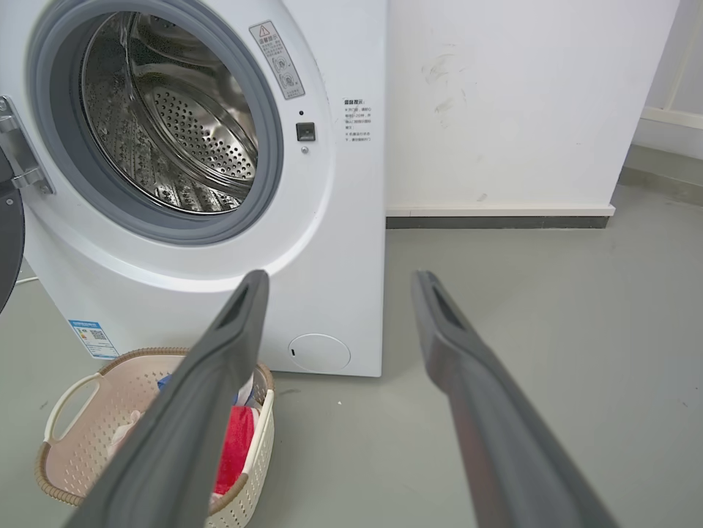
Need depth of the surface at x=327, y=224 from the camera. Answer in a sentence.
Its depth is about 49.0 cm.
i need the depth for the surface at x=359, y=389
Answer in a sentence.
I'd estimate 69.9 cm.
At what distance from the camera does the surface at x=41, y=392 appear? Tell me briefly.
Roughly 70.6 cm.
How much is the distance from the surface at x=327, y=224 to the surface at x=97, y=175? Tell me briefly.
approx 36.7 cm
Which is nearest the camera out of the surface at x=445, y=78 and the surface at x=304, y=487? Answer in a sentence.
That would be the surface at x=304, y=487.
